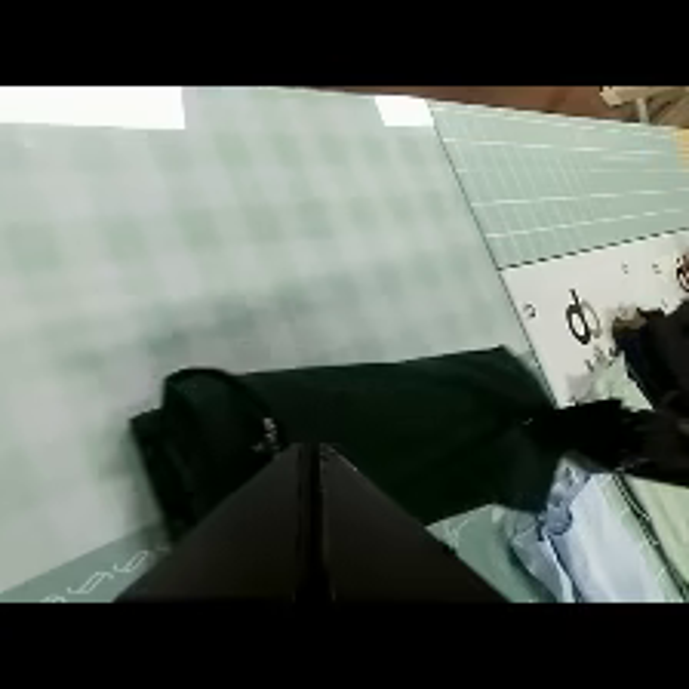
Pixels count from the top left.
Q: I'd like the distance from the camera to pixel [226, 349].
A: 0.62 m
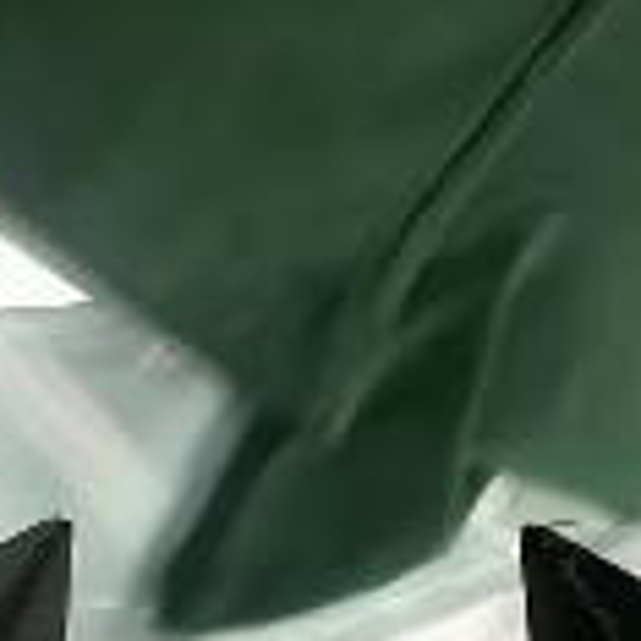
Q: I'd like the distance from the camera to pixel [19, 265].
A: 0.21 m
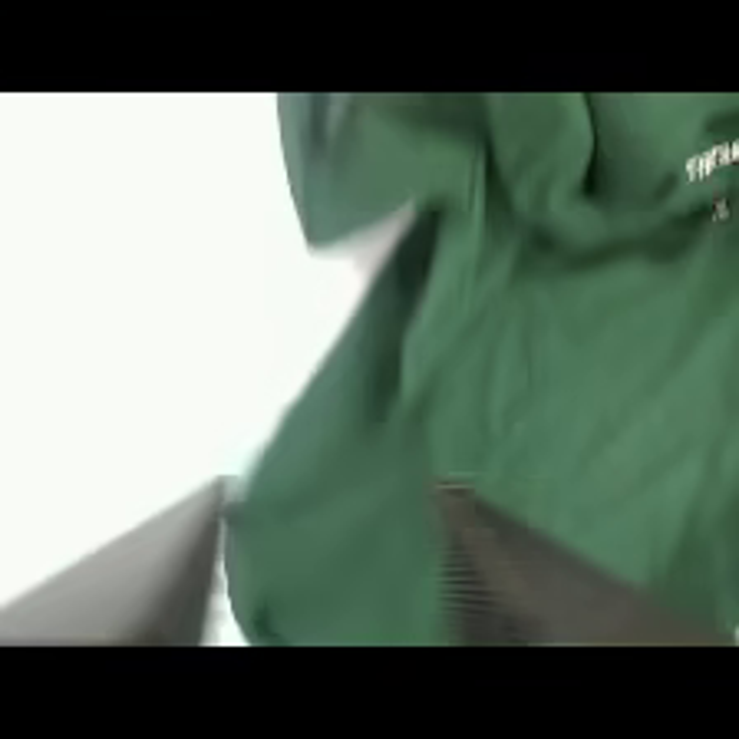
Q: I'd like the distance from the camera to pixel [232, 130].
A: 0.37 m
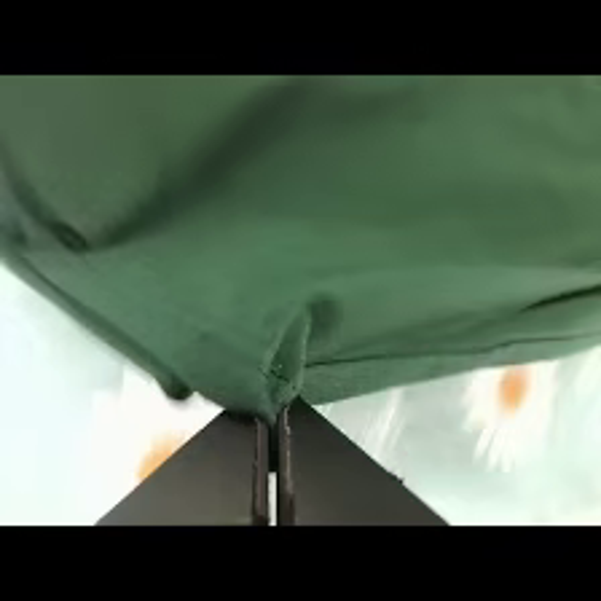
Q: I'd like the distance from the camera to pixel [570, 484].
A: 0.60 m
